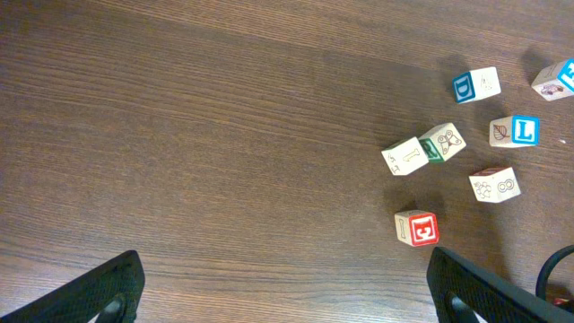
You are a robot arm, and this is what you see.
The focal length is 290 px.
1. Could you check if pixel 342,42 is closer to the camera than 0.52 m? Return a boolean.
True
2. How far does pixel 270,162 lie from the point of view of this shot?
Around 0.314 m
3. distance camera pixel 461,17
Around 0.346 m
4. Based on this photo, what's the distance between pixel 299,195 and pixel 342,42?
Around 0.179 m
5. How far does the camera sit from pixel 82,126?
Around 0.297 m
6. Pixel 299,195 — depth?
Around 0.316 m
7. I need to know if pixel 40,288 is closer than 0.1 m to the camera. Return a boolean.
False
